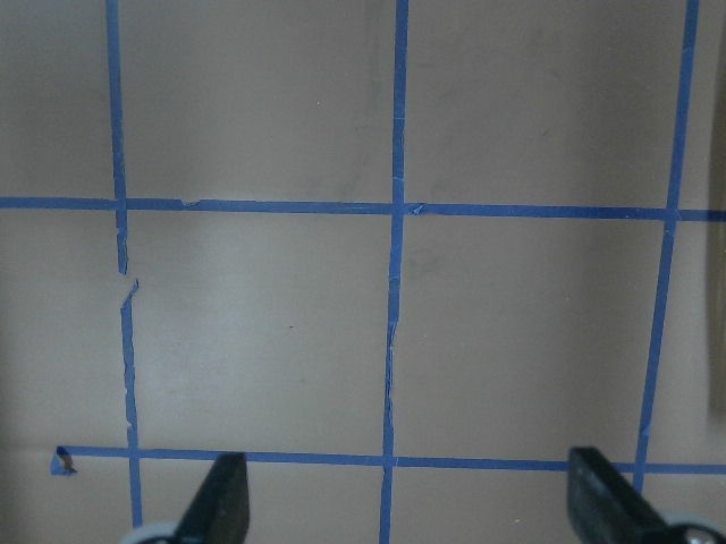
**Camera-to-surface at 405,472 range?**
19.8 in.

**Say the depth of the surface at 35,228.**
18.6 in.

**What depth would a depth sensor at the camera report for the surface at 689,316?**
18.6 in.

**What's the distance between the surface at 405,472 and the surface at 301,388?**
5.1 in.

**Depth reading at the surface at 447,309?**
18.7 in.

